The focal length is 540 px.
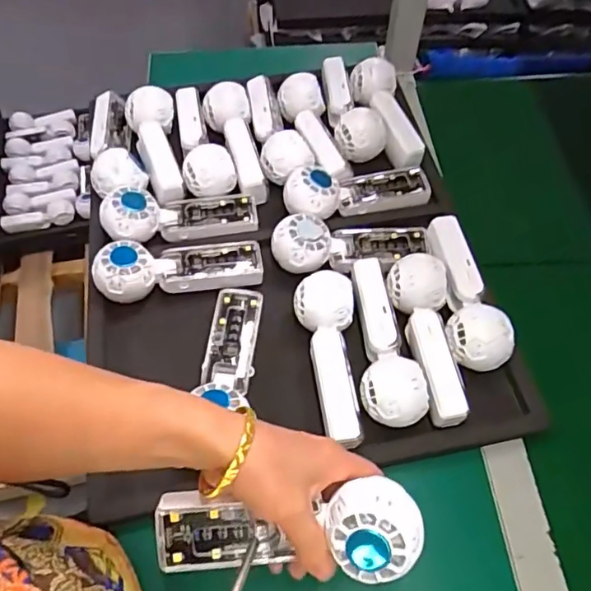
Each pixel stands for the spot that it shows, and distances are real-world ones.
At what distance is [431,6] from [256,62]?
22.26 inches

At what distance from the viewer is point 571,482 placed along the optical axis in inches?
23.10

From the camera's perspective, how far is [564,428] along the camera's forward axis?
60.0cm

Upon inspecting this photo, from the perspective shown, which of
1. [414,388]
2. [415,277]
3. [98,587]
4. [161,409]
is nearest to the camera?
[161,409]

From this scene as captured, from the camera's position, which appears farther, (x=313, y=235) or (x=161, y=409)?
(x=313, y=235)

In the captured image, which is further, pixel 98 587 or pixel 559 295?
pixel 559 295

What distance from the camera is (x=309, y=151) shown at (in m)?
0.646

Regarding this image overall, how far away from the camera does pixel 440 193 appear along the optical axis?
68.6cm

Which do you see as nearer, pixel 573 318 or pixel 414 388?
pixel 414 388

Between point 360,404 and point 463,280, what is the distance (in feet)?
0.566

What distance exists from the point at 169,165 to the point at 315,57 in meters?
0.308

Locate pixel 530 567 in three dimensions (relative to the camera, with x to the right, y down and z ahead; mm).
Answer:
(206, 238, 475)

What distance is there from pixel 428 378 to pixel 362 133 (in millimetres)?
317

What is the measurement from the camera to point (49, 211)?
1391mm

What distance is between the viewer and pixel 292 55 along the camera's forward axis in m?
0.855

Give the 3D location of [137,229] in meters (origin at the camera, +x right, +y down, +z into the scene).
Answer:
(-0.173, -0.073, 0.595)

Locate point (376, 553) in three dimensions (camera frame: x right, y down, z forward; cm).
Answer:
(5.0, 16.0, 33.5)

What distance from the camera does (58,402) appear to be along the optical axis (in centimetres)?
29.8

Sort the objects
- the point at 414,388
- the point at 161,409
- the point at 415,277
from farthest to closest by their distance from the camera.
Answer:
the point at 415,277
the point at 414,388
the point at 161,409

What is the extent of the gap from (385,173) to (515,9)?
848 millimetres

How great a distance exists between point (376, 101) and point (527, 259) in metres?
0.278

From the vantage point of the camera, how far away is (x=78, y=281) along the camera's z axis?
4.793 ft

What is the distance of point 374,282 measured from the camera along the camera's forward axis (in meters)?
0.554
